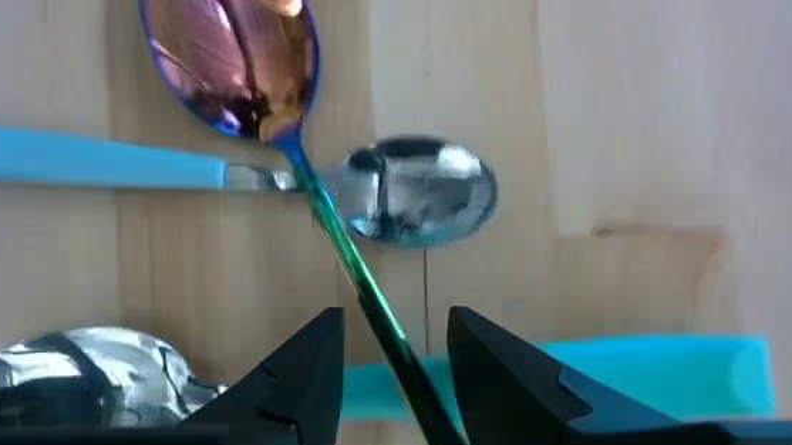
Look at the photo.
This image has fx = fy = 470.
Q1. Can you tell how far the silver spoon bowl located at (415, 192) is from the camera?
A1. The silver spoon bowl located at (415, 192) sits about 10.8 cm away.

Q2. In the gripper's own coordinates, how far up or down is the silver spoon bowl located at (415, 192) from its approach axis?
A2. For the arm to point straight at the silver spoon bowl located at (415, 192), its up/down shift in the gripper frame is 3.2 cm up.

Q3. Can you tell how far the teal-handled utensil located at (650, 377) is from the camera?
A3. The teal-handled utensil located at (650, 377) sits about 9.7 cm away.

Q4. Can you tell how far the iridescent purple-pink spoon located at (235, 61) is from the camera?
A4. The iridescent purple-pink spoon located at (235, 61) sits about 11.1 cm away.

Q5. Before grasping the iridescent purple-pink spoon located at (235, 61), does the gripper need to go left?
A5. yes

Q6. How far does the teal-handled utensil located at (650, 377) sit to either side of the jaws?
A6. 4.9 cm right, roughly.

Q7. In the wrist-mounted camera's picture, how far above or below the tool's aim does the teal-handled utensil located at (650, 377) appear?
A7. 0.2 cm down in the wrist view.

